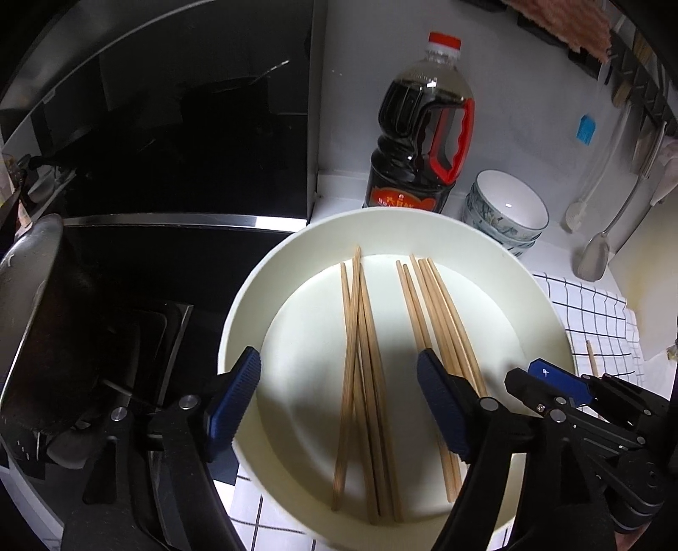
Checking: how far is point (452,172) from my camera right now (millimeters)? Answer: about 234mm
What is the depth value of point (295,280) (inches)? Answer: about 9.3in
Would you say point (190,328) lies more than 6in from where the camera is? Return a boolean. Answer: true
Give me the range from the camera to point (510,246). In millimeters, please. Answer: about 270mm
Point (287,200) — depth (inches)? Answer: about 12.1in
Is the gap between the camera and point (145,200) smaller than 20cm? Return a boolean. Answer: false
